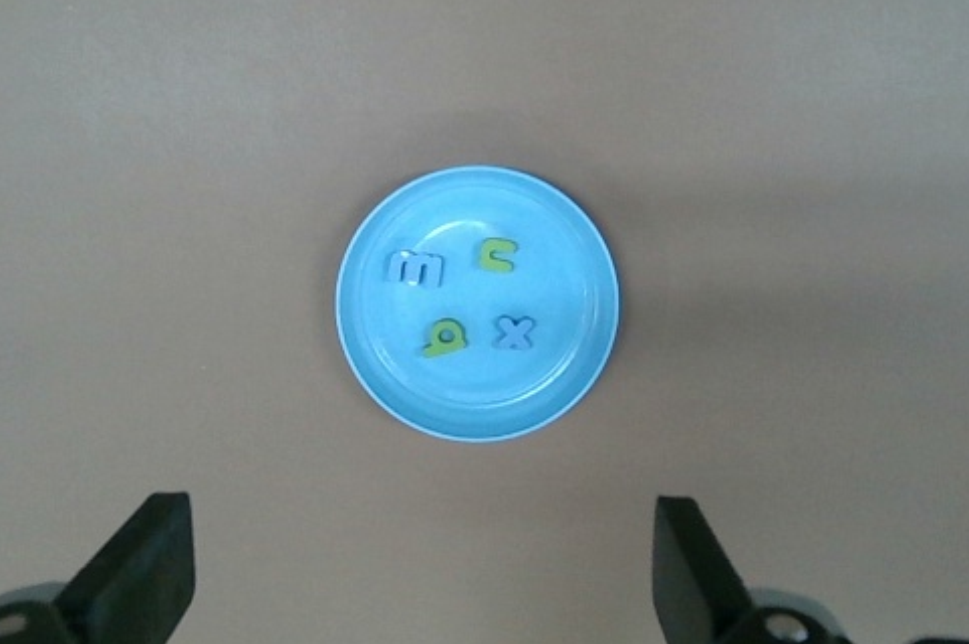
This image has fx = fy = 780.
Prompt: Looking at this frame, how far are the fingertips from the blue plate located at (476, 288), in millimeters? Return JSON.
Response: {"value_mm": 408}

